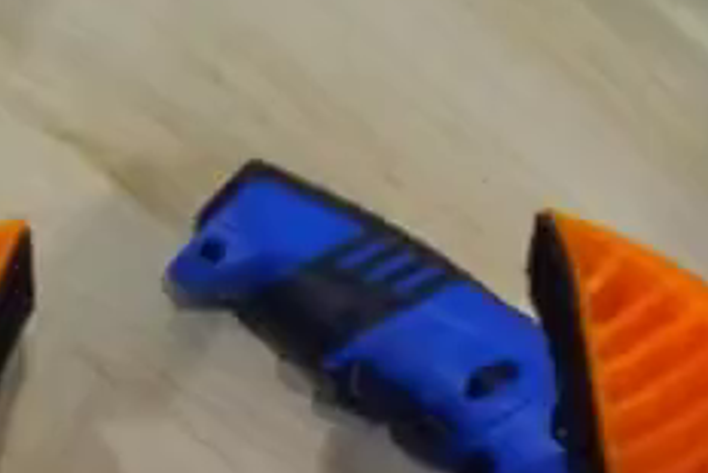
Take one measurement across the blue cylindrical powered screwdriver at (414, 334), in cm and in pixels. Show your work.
True size ~ 4.8 cm
Endpoints: (361, 417), (457, 269)
Apparent size = sqrt((457 - 361)**2 + (417 - 269)**2) = 176 px
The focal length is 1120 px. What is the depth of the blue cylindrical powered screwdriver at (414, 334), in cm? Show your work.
Depth = focal length * true size / apparent size = 1120 * 4.8 / 176 = 30.5 cm
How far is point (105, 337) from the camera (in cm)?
30.5
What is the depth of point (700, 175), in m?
0.396
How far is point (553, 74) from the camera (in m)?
0.386
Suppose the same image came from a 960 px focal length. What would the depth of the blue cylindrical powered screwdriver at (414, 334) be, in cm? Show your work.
Depth = focal length * true size / apparent size = 960 * 4.8 / 176 = 26.2 cm
